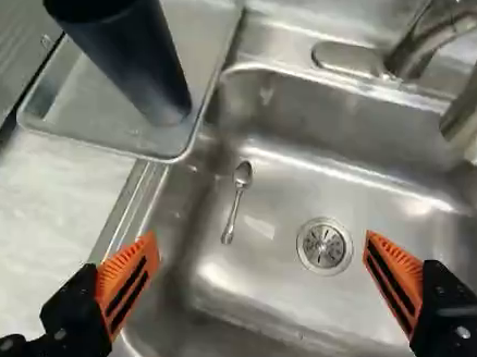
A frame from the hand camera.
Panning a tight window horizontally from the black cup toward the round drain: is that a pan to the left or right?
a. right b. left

a

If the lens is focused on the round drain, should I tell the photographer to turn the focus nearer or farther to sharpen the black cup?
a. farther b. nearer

b

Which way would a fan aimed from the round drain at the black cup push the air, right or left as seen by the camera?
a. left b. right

a

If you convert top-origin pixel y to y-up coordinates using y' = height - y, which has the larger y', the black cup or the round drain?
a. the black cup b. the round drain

a

